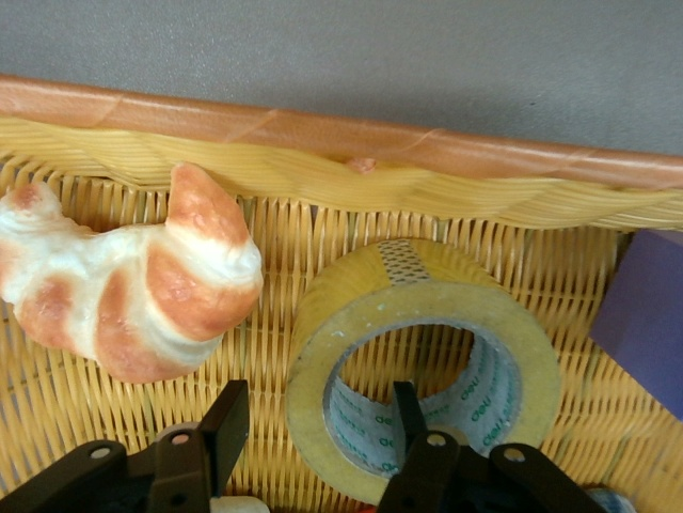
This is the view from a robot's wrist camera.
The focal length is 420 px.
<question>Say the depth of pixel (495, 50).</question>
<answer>roughly 0.171 meters</answer>
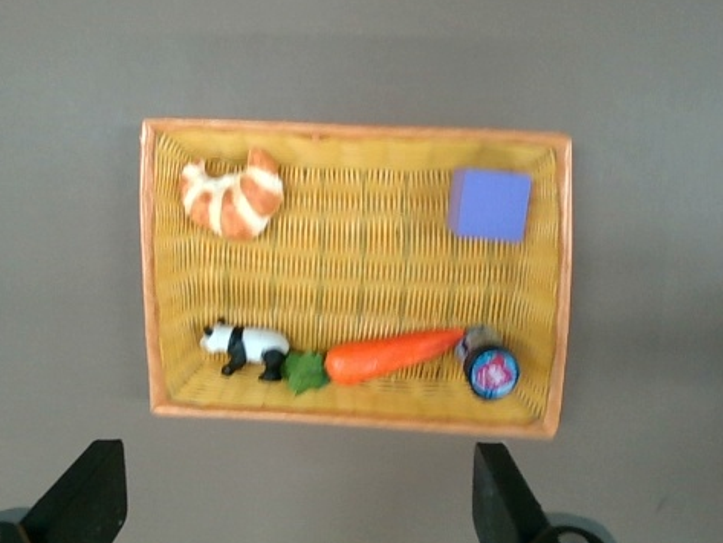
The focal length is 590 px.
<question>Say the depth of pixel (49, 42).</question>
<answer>roughly 0.583 meters</answer>
